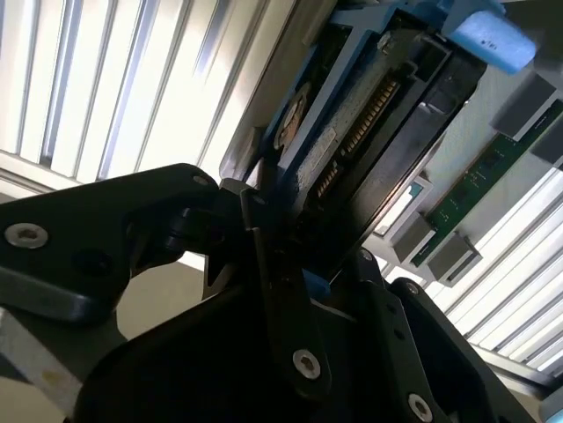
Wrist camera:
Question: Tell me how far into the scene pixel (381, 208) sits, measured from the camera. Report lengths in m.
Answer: approximately 0.105 metres

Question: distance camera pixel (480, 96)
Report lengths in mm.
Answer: approximately 218 millimetres

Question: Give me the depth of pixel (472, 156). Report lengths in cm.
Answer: approximately 23.8 centimetres

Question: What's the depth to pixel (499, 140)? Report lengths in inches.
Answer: approximately 8.9 inches

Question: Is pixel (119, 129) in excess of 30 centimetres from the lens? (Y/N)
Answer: N

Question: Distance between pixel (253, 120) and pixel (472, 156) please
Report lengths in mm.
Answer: approximately 152 millimetres

